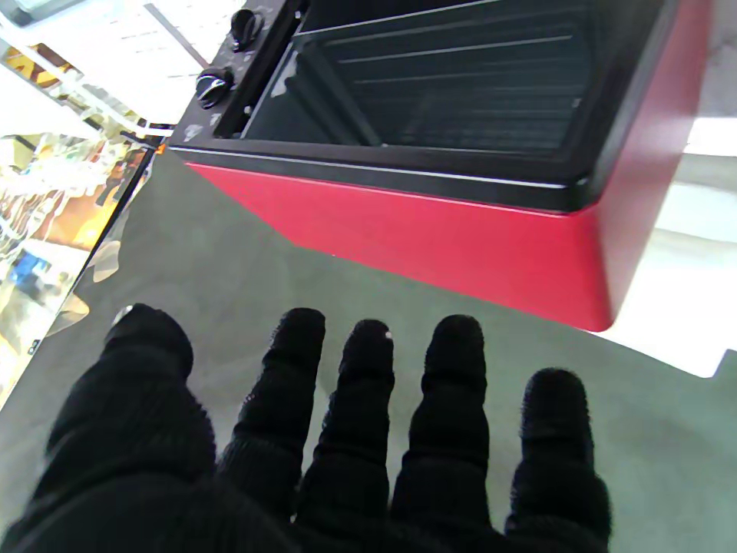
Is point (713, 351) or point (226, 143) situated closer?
point (226, 143)

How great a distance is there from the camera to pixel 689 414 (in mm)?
464

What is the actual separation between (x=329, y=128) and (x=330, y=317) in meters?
0.35

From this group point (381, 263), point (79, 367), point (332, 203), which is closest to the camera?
point (332, 203)

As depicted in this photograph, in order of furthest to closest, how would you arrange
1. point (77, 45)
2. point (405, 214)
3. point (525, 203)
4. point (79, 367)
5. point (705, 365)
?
point (79, 367) → point (77, 45) → point (705, 365) → point (405, 214) → point (525, 203)

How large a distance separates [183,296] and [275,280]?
0.21 meters

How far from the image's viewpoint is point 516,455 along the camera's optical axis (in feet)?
1.72

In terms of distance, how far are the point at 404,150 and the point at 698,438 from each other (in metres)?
0.46

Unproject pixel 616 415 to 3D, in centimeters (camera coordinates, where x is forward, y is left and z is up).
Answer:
(49.6, -27.9, -15.8)

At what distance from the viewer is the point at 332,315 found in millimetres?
682

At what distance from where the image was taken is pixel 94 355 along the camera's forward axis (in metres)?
0.82

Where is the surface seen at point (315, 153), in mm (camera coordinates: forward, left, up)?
(255, 33, 74)

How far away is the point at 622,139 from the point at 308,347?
5.80 inches

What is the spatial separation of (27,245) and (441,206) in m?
2.18

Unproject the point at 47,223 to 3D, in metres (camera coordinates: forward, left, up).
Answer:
(1.717, 1.413, 0.236)

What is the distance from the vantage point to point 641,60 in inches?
6.93

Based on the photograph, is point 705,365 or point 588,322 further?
point 705,365

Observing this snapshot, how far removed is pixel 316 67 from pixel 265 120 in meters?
0.07

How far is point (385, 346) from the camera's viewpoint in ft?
0.49

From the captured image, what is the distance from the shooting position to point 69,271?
4.759 feet

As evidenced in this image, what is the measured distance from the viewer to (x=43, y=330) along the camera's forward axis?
1382 millimetres

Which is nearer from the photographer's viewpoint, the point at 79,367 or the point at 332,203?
the point at 332,203

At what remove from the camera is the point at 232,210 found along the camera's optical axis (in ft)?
2.75
